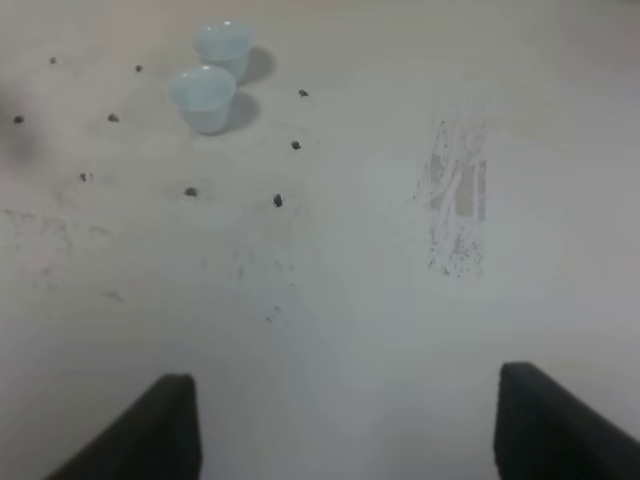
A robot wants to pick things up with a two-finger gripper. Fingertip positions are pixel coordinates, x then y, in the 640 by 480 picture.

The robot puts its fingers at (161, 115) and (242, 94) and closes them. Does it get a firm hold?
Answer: Yes

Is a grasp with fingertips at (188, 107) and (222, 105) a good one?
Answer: No

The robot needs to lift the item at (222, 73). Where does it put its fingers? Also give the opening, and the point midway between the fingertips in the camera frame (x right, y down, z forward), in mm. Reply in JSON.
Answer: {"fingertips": [[160, 118], [249, 103]], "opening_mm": 85, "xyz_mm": [-110, -108, 483]}

